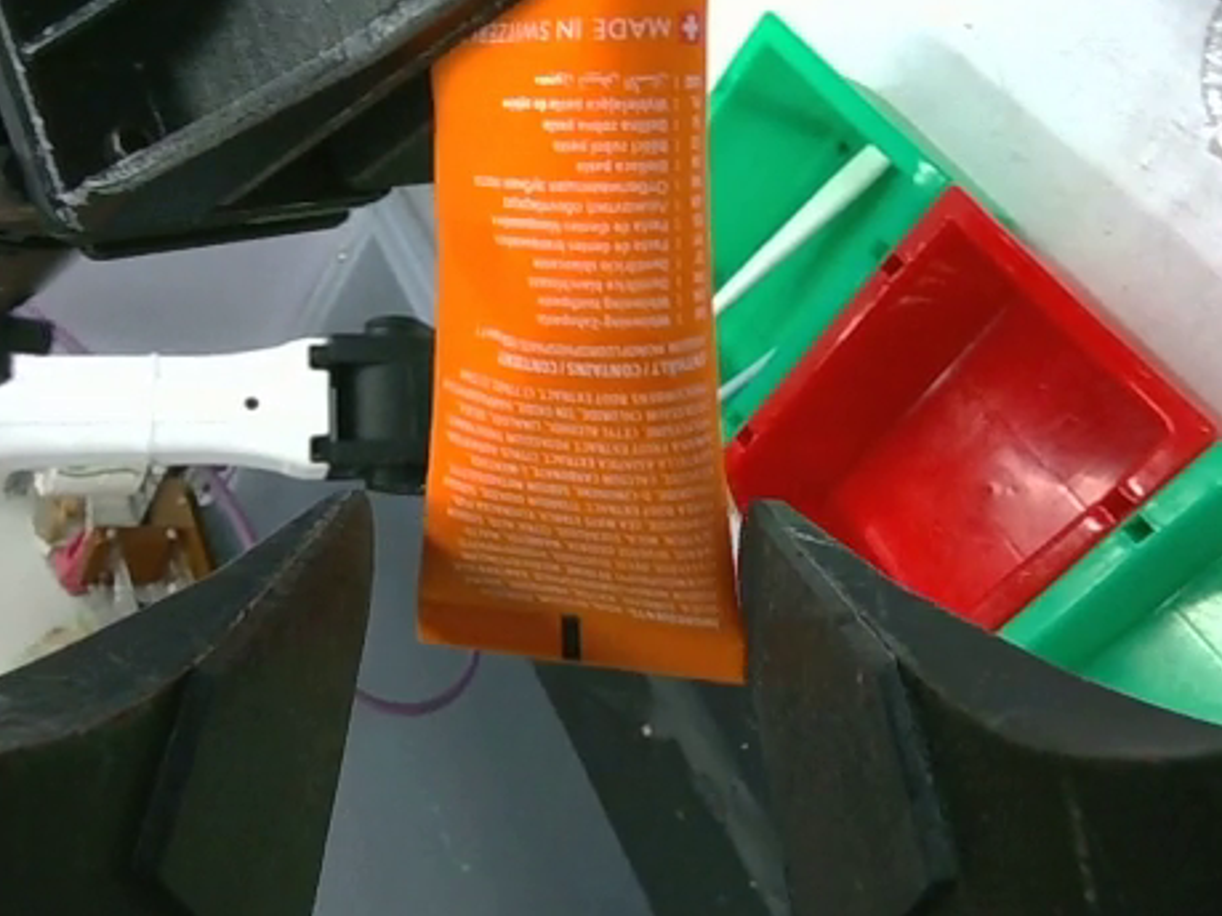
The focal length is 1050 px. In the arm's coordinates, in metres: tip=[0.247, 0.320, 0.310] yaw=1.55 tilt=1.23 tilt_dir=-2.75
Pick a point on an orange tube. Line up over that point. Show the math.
Orange tube: pixel (573, 523)
Going straight down, the gripper lands at: (1170, 546)
Error right in the picture ≈ 0.017 m, ignoring height (the point only appears left of the landing spot because of the viewpoint)
Error up in the picture ≈ -0.002 m
Picture right, in the arm's axes = (cos(yaw), sin(yaw)) = (cos(1.55), sin(1.55)) = (0.021, 1.000)
Picture up, in the arm's axes = (-sin(yaw), cos(yaw)) = (-1.000, 0.021)
Move = error right * picture right + error up * picture up = 0.017 * (0.021, 1.000) + (-0.002) * (-1.000, 0.021) = (0.002, 0.017) m
Goal = tip + move = (0.247, 0.320) + (0.002, 0.017) = (0.249, 0.337) m
Length of the move = sqrt(0.002^2 + 0.017^2) = 0.017 m
Lined up already (within 0.02 m)? 0.017 < 0.02, so yes
